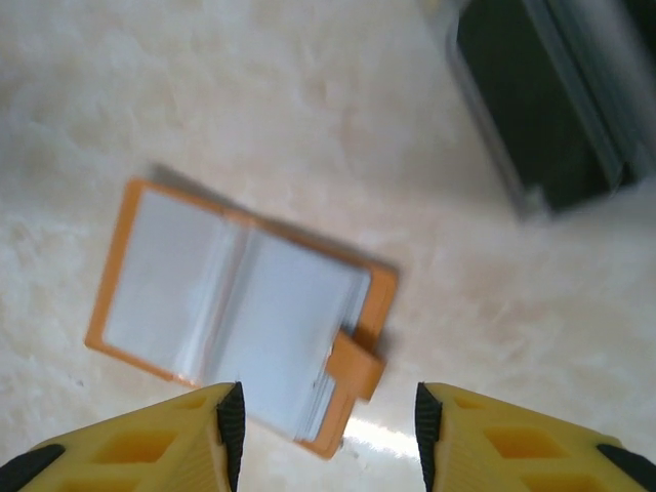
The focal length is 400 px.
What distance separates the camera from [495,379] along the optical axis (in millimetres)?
186

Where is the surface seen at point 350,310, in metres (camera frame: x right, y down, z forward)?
(0.011, 0.029, 0.200)

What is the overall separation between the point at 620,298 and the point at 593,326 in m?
0.016

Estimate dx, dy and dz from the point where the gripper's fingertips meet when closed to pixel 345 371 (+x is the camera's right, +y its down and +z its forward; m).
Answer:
(0.008, 0.023, 0.099)

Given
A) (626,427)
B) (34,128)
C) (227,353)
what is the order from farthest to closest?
(34,128) → (227,353) → (626,427)

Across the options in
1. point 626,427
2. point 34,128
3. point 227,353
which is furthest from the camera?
point 34,128

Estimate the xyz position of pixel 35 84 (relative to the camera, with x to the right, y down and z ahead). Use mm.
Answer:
(-193, -109, 263)

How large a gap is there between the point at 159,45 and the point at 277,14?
7.5 centimetres

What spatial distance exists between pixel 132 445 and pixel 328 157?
16.2cm

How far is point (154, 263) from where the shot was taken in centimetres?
22.8

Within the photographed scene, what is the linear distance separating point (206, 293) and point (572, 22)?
7.58 inches

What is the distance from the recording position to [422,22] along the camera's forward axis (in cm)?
18.9

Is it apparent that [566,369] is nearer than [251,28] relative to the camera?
Yes

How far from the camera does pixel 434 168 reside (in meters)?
0.190

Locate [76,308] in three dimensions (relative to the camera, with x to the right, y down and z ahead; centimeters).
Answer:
(-16.4, 3.7, 26.0)

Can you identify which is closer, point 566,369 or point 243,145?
point 566,369

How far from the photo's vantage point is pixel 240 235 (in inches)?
8.30

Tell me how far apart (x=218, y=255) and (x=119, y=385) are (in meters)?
0.116

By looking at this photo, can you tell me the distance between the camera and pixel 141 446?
71mm

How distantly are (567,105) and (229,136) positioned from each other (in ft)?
0.534

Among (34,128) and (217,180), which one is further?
(34,128)

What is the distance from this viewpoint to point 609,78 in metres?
0.114

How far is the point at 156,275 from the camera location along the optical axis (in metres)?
0.227

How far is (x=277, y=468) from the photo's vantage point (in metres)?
0.221

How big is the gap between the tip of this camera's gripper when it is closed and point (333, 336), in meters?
0.105

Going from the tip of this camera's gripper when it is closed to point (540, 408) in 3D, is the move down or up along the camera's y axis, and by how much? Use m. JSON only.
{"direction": "down", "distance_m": 0.036}

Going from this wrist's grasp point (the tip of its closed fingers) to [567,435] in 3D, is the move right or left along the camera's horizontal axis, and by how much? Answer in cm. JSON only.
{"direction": "right", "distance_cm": 3.9}
